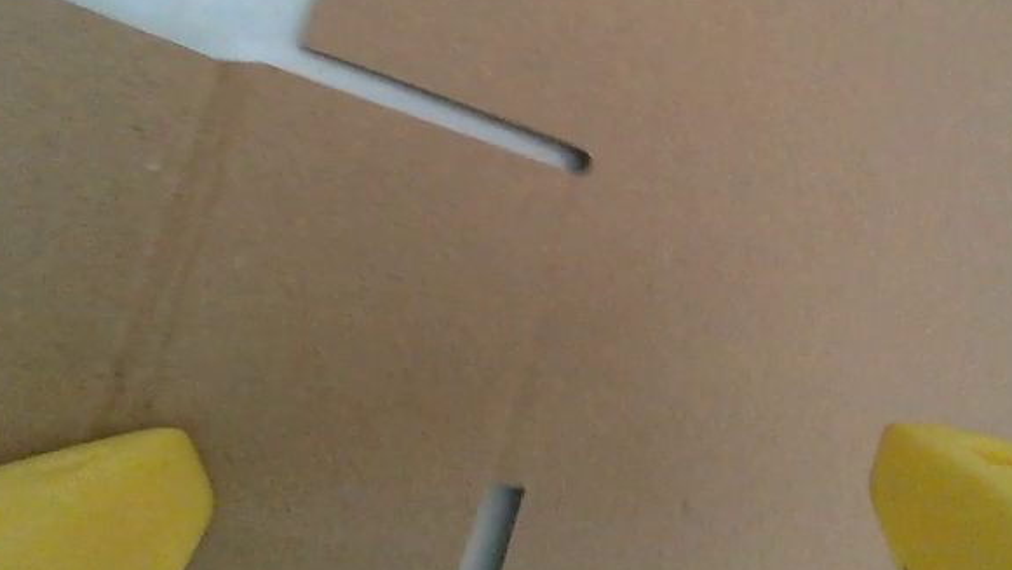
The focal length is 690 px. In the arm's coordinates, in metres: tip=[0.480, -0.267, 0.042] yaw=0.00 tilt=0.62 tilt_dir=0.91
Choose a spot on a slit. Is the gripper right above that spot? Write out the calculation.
Slit: at (488, 544)
Where the gripper would land: (482, 424)
Offset right in the image ≈ 0.001 m
Offset up in the image ≈ -0.020 m
Image right, in the arm's axes = (cos(yaw), sin(yaw)) = (cos(0.00), sin(0.00)) = (1.000, 0.000)
Image up, in the arm's axes = (-sin(yaw), cos(yaw)) = (0.000, 1.000)
Move = offset right × image right + offset up × image up = 0.001 × (1.000, 0.000) + (-0.020) × (0.000, 1.000) = (0.001, -0.020) m
Goal = tip + move = (0.480, -0.267) + (0.001, -0.020) = (0.481, -0.287) m
Length of the move = √(0.001² + (-0.020)²) = 0.02002 m
Lined up (within 0.02 m)? 0.02002 ≥ 0.02, so no
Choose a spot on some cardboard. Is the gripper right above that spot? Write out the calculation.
Cardboard: at (817, 77)
Where the gripper would land: (482, 424)
Offset right in the image ≈ 0.068 m
Offset up in the image ≈ 0.060 m
Image right, in the arm's axes = (cos(yaw), sin(yaw)) = (cos(0.00), sin(0.00)) = (1.000, 0.000)
Image up, in the arm's axes = (-sin(yaw), cos(yaw)) = (0.000, 1.000)
Move = offset right × image right + offset up × image up = 0.068 × (1.000, 0.000) + 0.060 × (0.000, 1.000) = (0.068, 0.060) m
Goal = tip + move = (0.480, -0.267) + (0.068, 0.060) = (0.548, -0.207) m
Length of the move = √(0.068² + 0.060²) = 0.091 m
Lined up (within 0.02 m)? 0.091 ≥ 0.02, so no
